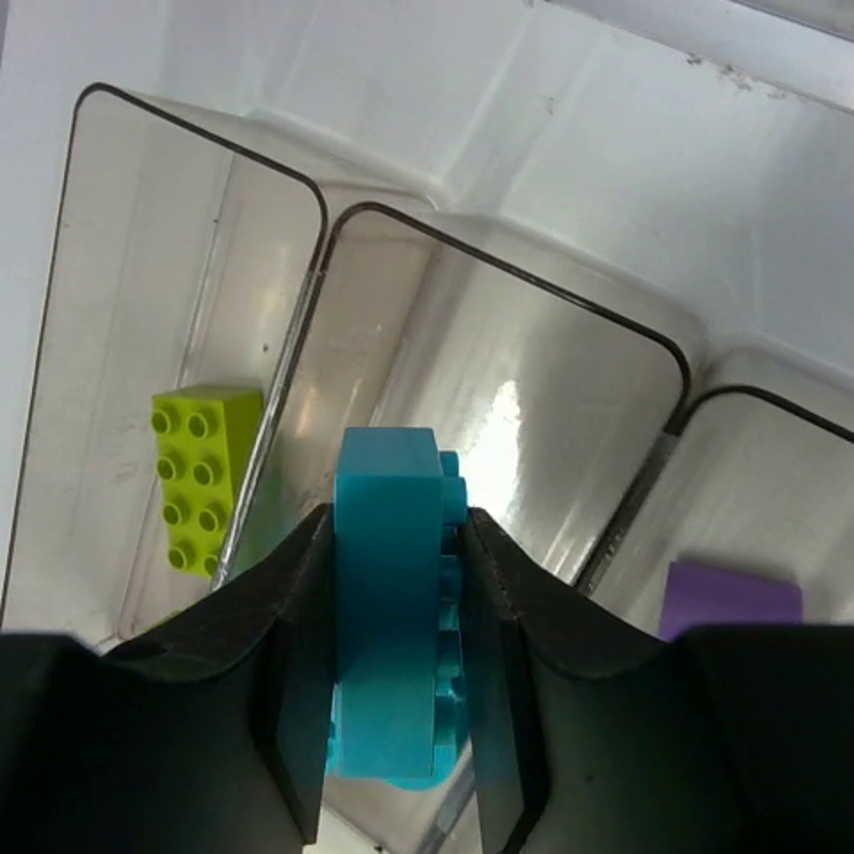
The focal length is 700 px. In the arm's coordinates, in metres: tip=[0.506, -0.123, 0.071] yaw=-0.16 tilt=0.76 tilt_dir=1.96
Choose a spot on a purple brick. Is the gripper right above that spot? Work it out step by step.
Purple brick: at (703, 595)
Spot straight below the gripper: (501, 449)
Error right in the picture ≈ 0.058 m
Error up in the picture ≈ -0.028 m
Picture right, in the arm's axes = (cos(yaw), sin(yaw)) = (cos(-0.16), sin(-0.16)) = (0.987, -0.159)
Picture up, in the arm's axes = (-sin(yaw), cos(yaw)) = (0.159, 0.987)
Move = error right × picture right + error up × picture up = 0.058 × (0.987, -0.159) + (-0.028) × (0.159, 0.987) = (0.053, -0.037) m
Goal = tip + move = (0.506, -0.123) + (0.053, -0.037) = (0.559, -0.160) m
Distance to move = √(0.053² + (-0.037)²) = 0.065 m
Lined up (within 0.02 m)? 0.065 ≥ 0.02, so no
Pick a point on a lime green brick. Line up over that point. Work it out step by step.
Lime green brick: at (205, 426)
Spot straight below the gripper: (501, 449)
Error right in the picture ≈ -0.093 m
Error up in the picture ≈ 0.003 m
Picture right, in the arm's axes = (cos(yaw), sin(yaw)) = (cos(-0.16), sin(-0.16)) = (0.987, -0.159)
Picture up, in the arm's axes = (-sin(yaw), cos(yaw)) = (0.159, 0.987)
Move = error right × picture right + error up × picture up = -0.093 × (0.987, -0.159) + 0.003 × (0.159, 0.987) = (-0.091, 0.018) m
Goal = tip + move = (0.506, -0.123) + (-0.091, 0.018) = (0.415, -0.105) m
Distance to move = √((-0.091)² + 0.018²) = 0.093 m
Lined up before the move (within 0.02 m)? 0.093 ≥ 0.02, so no
